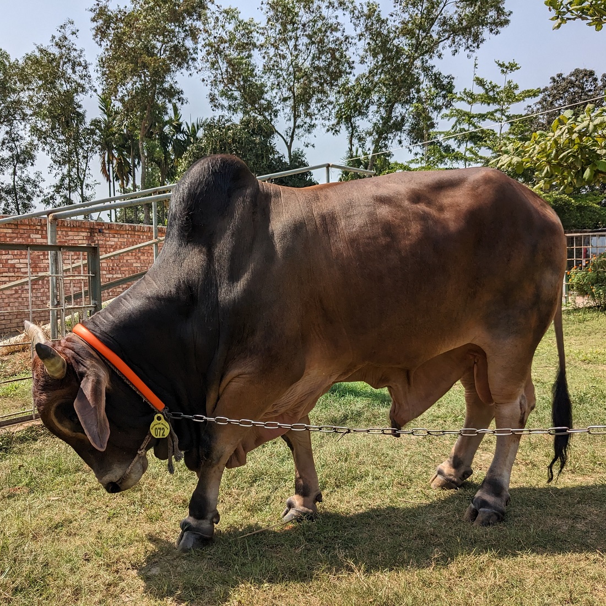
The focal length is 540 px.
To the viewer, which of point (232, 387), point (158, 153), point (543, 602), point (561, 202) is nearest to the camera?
point (543, 602)

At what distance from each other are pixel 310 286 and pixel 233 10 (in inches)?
843

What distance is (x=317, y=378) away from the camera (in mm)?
3229

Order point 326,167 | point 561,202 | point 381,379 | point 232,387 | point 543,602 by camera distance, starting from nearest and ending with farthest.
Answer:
1. point 543,602
2. point 232,387
3. point 381,379
4. point 326,167
5. point 561,202

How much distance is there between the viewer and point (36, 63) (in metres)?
22.5

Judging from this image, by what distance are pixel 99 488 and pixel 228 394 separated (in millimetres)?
1496

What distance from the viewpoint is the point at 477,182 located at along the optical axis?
3.40 meters

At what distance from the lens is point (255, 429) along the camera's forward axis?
10.4 ft

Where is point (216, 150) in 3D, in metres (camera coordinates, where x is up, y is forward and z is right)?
(5.75, 20.30, -3.25)

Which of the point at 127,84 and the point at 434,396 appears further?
the point at 127,84

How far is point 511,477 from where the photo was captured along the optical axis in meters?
3.90

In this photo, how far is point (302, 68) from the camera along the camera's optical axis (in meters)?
21.6

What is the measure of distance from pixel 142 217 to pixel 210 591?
31952 millimetres

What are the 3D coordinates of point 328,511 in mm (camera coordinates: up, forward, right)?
(-1323, 3420, 162)

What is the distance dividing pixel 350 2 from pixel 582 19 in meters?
18.3

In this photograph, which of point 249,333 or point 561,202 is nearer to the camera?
point 249,333

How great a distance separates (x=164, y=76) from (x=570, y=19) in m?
18.7

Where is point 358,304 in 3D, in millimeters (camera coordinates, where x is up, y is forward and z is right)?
(-11, 3102, 322)

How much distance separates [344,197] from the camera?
3262 mm

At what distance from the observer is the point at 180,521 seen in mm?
3119

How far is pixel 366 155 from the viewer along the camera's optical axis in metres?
22.0

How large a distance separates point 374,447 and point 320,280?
1982mm
